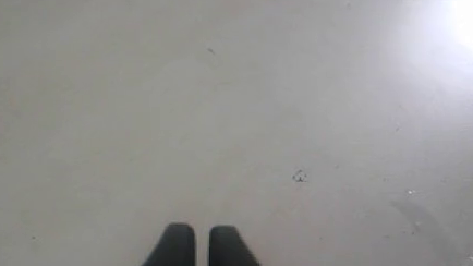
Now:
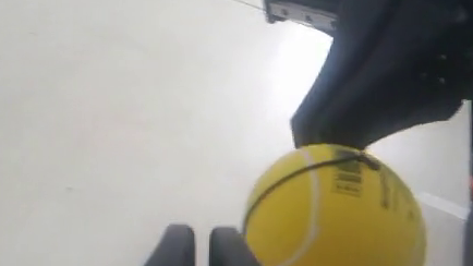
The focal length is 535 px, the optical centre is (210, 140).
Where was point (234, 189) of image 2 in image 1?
[383, 102]
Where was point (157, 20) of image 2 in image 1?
out of view
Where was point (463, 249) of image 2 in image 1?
out of view
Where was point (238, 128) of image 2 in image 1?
[397, 36]
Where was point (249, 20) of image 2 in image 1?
out of view
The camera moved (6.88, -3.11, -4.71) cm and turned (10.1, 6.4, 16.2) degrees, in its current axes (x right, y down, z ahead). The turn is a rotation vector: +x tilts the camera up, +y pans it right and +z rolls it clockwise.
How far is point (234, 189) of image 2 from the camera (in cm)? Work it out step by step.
Match in image 1: (383, 102)
Lens distortion: small
With the camera's turn undone = (383, 102) rotated by (-10.1, -6.4, -16.2) degrees = (315, 158)
Disparity in x = 315 - 234 = 81 px
Pixels from centre = 315 - 210 = 105 px
Depth = (focal length * move right - pixels from centre * move ahead) / disparity = (535 * 6.88 - 105 * (-4.71)) / 81 = (3680.8 - (-494.55)) / 81 = 4175.35 / 81 = 51.5 cm
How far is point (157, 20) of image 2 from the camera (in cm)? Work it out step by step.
Match in image 1: out of view, so can't triangulate
Estimated depth ≈ 76.9 cm
